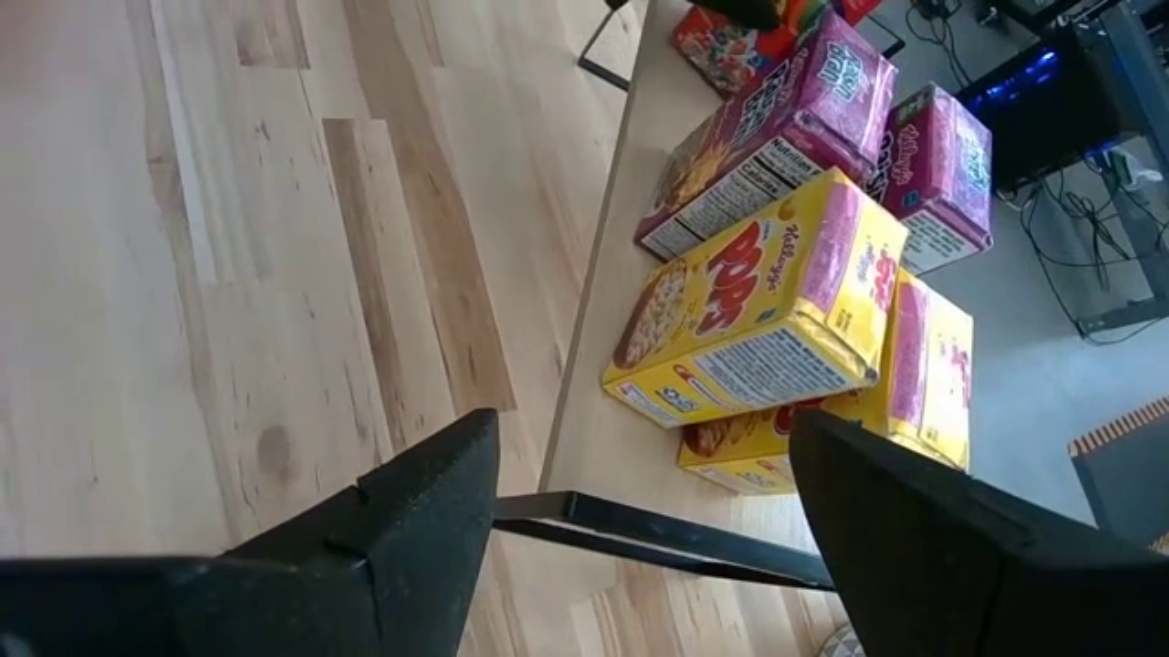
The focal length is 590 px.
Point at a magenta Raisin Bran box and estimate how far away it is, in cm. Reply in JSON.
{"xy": [797, 126], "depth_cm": 22.2}
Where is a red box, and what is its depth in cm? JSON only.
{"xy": [733, 53], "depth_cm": 37.1}
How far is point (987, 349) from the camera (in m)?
2.208
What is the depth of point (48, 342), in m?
0.314
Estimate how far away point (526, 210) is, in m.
0.471
